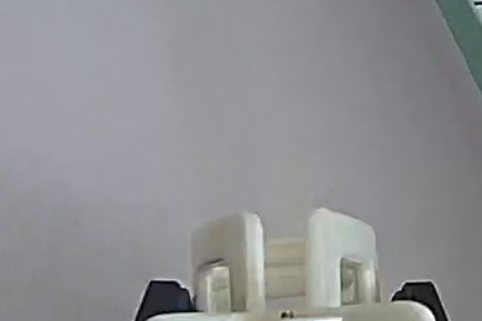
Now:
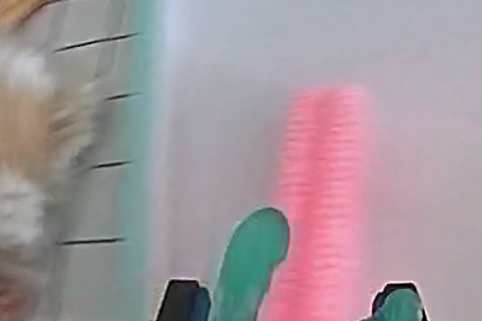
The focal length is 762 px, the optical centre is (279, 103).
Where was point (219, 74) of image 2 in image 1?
out of view
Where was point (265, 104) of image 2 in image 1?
out of view
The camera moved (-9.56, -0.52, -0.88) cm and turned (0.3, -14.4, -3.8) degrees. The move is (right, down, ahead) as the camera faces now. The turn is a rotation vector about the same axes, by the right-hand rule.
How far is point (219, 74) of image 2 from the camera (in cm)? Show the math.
Match in image 1: out of view, so can't triangulate
Depth ≈ 26.2 cm
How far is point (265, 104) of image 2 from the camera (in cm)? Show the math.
Match in image 1: out of view, so can't triangulate
Depth ≈ 24.7 cm
